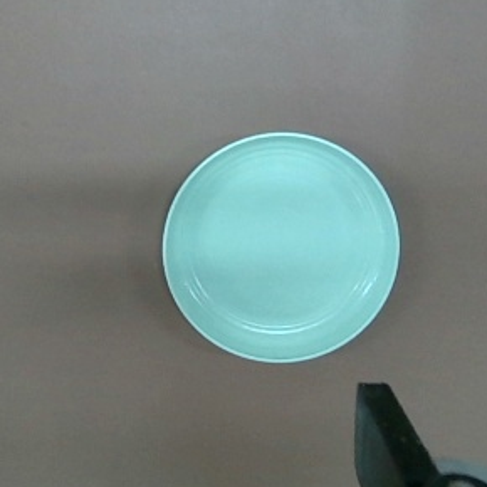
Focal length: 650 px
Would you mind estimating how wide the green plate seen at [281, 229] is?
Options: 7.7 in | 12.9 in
7.7 in

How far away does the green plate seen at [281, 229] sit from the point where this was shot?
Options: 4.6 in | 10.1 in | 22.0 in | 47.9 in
22.0 in

